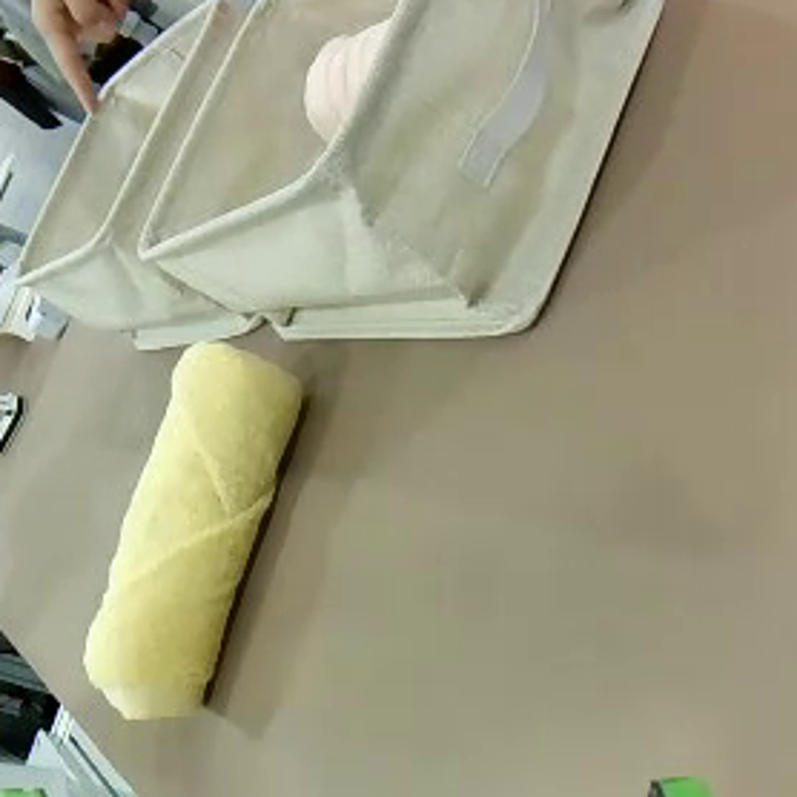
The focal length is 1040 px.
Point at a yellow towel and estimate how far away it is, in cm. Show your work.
Location: (210, 474)
Edges: (126, 717), (249, 356)
Apparent span = sqrt((249 - 126)^2 + (717 - 356)^2) = 381 px
True span ≈ 22.1 cm
Depth = focal length * true span / apparent span = 1040 * 22.1 / 381 = 60.3 cm
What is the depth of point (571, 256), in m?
0.472
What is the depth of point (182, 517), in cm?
59.1
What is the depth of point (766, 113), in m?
0.397
